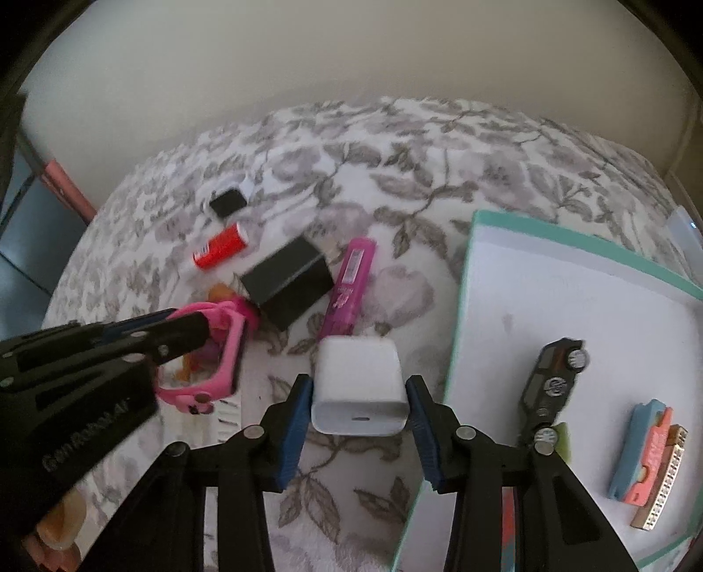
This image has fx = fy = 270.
In this image, the depth of the grey floral blanket located at [439, 185] is roughly 214 millimeters.
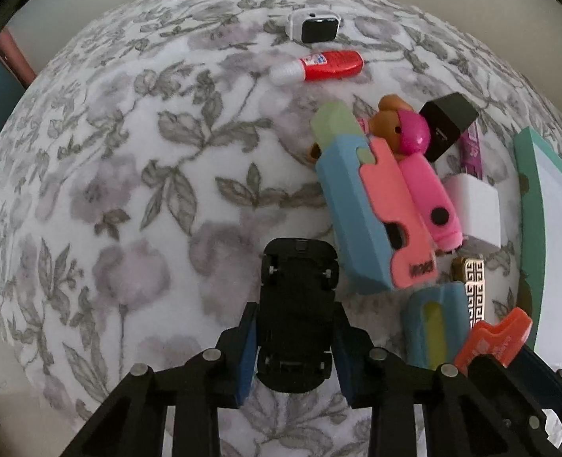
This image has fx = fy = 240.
In this image, the depth of the floral blanket located at [134, 181] is roughly 149 millimeters.
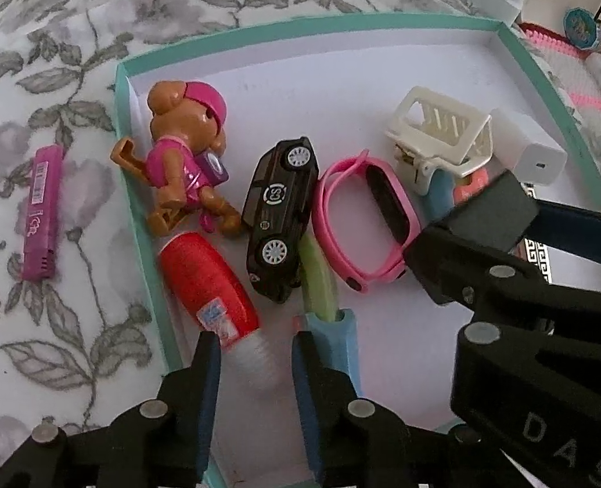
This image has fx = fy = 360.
In this image, the depth of the red tube located at [209, 293] is roughly 144 millimeters.
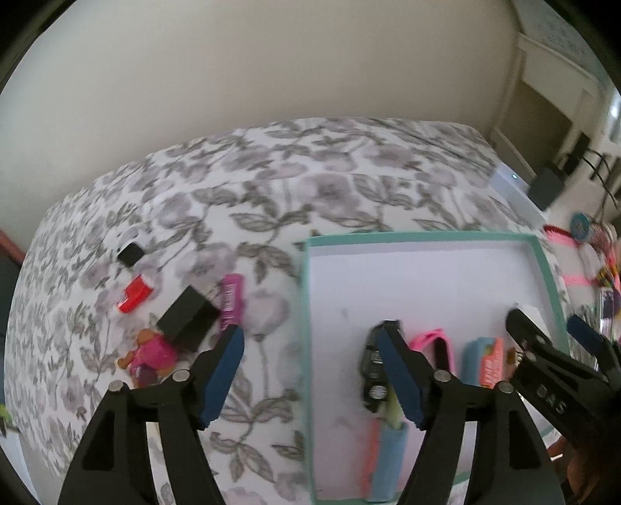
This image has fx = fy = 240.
In this image, the depth of the small black block located at [129, 255] is roughly 245 millimeters.
